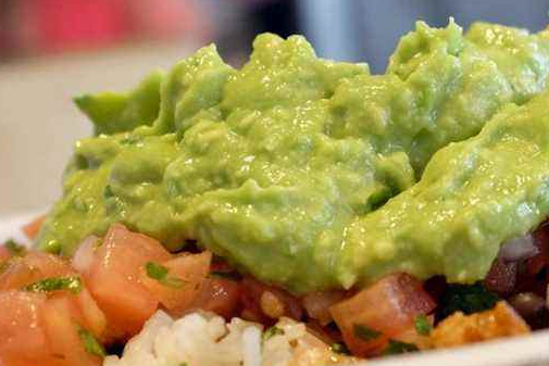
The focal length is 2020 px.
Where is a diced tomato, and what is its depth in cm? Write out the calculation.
Location: (124, 278)
Endpoints: (122, 337), (125, 228)
Size in pixels = sqrt((125 - 122)^2 + (337 - 228)^2) = 109 px
True size ≈ 1.5 cm
Depth = focal length * true size / size in pixels = 2020 * 1.5 / 109 = 27.8 cm
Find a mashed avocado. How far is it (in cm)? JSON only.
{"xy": [408, 143], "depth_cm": 28.4}
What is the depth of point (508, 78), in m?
0.289
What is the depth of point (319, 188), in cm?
27.4
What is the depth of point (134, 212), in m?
0.287
